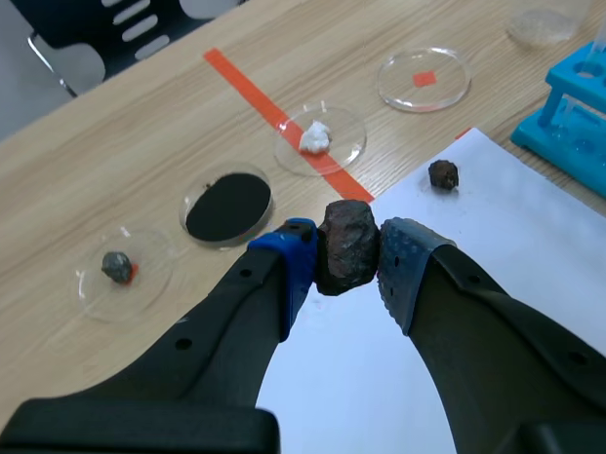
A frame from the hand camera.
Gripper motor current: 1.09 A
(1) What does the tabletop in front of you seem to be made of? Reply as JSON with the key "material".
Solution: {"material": "wood"}
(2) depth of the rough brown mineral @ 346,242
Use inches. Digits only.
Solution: 4.8
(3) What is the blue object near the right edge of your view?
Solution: It looks like a blue plastic test tube rack.
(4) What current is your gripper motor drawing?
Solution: 1.09 A
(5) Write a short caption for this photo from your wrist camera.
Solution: Gripper holding a dark rock above a lab table
